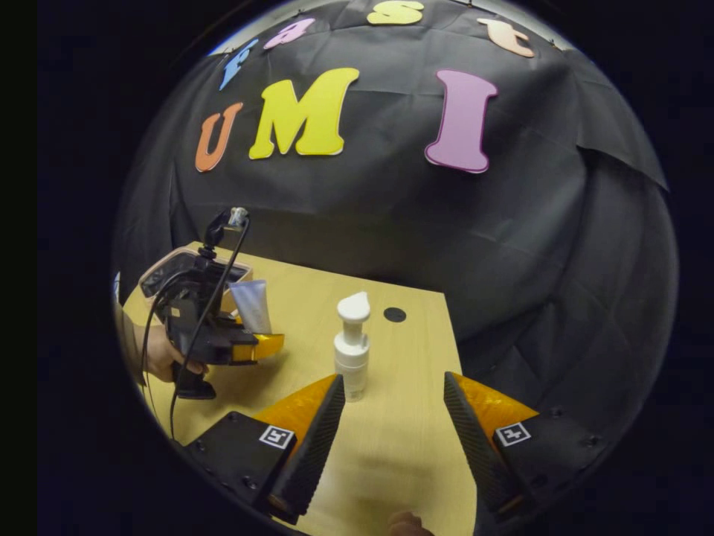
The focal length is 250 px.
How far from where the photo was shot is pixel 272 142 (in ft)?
2.11

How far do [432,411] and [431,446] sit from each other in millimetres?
81

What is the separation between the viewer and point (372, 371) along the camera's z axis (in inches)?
16.86

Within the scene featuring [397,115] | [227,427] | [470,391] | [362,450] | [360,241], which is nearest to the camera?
[227,427]

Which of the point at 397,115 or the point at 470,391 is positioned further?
the point at 397,115

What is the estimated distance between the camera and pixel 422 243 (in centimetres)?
69.4

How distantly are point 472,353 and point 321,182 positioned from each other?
0.91 metres

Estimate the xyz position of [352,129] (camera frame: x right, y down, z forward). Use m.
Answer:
(-0.027, -0.440, 0.587)

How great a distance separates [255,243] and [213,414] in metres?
0.63

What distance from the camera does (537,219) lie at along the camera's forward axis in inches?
23.18

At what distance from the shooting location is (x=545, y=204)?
0.56 m

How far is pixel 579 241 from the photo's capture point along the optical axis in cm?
55.6

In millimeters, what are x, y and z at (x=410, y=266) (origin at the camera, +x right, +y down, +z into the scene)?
(162, -6, 736)

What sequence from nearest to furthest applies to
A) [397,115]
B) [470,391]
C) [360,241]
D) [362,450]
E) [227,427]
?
[227,427] → [470,391] → [362,450] → [397,115] → [360,241]

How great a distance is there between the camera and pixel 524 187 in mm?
559

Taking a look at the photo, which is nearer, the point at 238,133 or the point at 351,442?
the point at 351,442

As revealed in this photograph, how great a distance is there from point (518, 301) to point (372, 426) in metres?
0.70

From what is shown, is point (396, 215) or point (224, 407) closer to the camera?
point (224, 407)

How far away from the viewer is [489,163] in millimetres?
553

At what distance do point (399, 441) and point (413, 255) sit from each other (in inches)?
22.33

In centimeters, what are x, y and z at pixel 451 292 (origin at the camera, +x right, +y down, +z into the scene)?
(30.7, 8.5, 74.8)

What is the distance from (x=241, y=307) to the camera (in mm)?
307

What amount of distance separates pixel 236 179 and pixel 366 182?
17.84 inches
